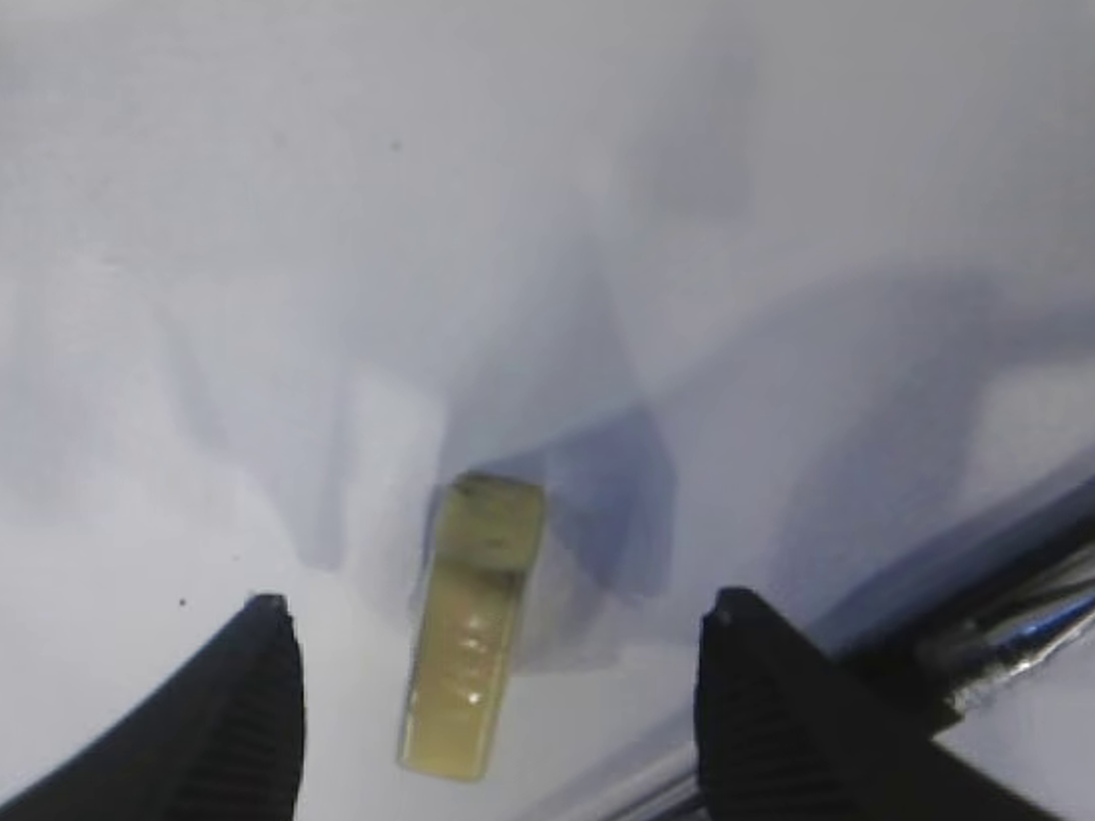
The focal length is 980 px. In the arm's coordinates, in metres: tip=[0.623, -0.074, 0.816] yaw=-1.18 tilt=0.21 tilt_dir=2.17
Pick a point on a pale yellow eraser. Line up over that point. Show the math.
Pale yellow eraser: pixel (472, 654)
Going straight down, the gripper lands at: (494, 619)
Gap right in the picture: about -0.002 m
Gap up in the picture: about 0.000 m
Picture right, in the arm's axes = (cos(yaw), sin(yaw)) = (cos(-1.18), sin(-1.18)) = (0.381, -0.925)
Picture up, in the arm's axes = (-sin(yaw), cos(yaw)) = (0.925, 0.381)
Move = gap right * picture right + gap up * picture up = -0.002 * (0.381, -0.925) + 0.000 * (0.925, 0.381) = (-0.001, 0.002) m
New position = tip + move = (0.623, -0.074) + (-0.001, 0.002) = (0.622, -0.072) m
Length of the move = sqrt((-0.001)^2 + 0.002^2) = 0.002 m
Lined up before the move (within 0.02 m)? 0.002 < 0.02, so yes
